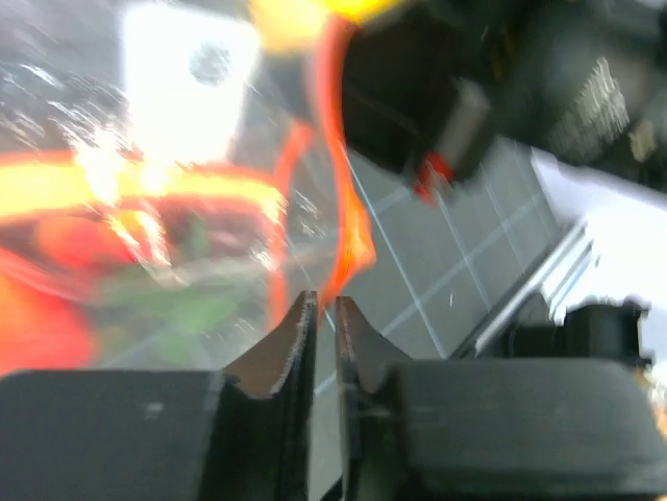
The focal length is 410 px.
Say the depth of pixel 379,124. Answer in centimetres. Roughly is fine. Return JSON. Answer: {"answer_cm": 16}
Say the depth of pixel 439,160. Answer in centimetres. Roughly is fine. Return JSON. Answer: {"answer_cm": 15}
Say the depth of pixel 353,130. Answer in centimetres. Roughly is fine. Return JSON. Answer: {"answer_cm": 17}
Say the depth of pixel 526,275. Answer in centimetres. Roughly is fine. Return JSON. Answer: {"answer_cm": 56}
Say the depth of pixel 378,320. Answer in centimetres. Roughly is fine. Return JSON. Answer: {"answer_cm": 40}
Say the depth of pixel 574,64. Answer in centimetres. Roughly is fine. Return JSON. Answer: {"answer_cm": 12}
